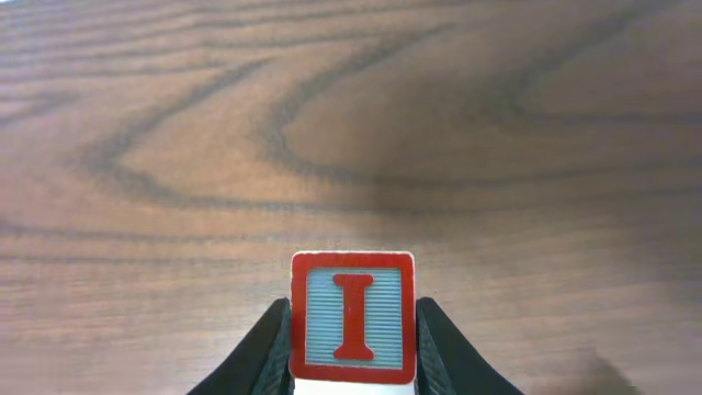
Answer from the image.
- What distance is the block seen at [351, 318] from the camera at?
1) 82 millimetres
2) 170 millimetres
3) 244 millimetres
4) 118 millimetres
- 1
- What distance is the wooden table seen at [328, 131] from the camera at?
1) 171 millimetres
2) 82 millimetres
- 1
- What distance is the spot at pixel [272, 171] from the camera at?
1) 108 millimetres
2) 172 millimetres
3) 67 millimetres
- 2
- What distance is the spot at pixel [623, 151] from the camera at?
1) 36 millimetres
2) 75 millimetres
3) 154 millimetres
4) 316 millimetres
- 3
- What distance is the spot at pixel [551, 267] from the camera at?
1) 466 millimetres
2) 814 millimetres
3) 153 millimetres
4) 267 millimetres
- 3
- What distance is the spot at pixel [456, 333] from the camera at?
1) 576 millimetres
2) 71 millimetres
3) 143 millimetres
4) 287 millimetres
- 2
